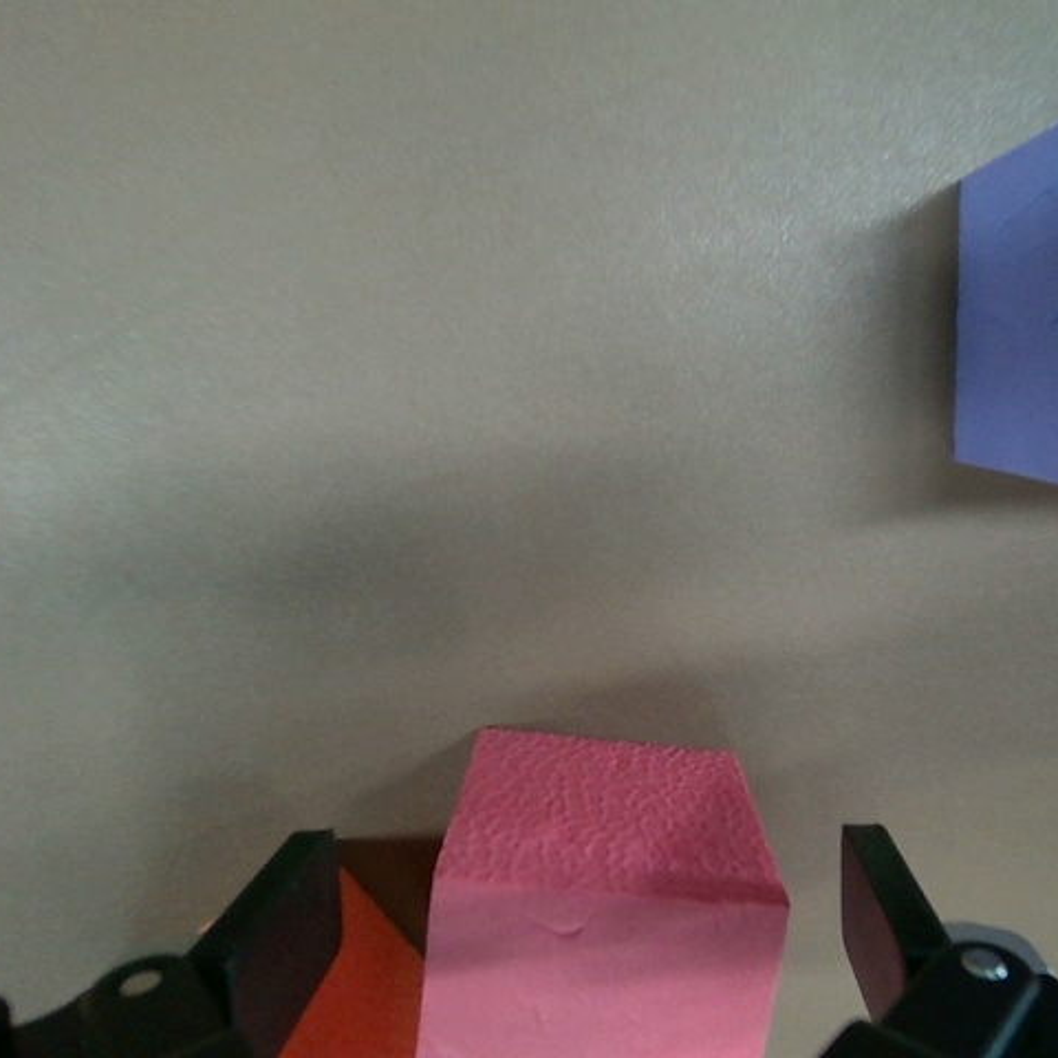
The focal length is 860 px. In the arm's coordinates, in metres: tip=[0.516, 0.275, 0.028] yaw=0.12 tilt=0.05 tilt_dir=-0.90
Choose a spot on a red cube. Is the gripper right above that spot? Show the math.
Red cube: pixel (596, 913)
Where the gripper would land: (590, 843)
Error right in the picture: about 0.002 m
Error up in the picture: about 0.003 m
Picture right, in the arm's axes = (cos(yaw), sin(yaw)) = (cos(0.12), sin(0.12)) = (0.993, 0.120)
Picture up, in the arm's axes = (-sin(yaw), cos(yaw)) = (-0.120, 0.993)
Move = error right * picture right + error up * picture up = 0.002 * (0.993, 0.120) + 0.003 * (-0.120, 0.993) = (0.002, 0.003) m
New position = tip + move = (0.516, 0.275) + (0.002, 0.003) = (0.518, 0.278) m
Length of the move = sqrt(0.002^2 + 0.003^2) = 0.004 m
Lined up (within 0.02 m)? 0.004 < 0.02, so yes
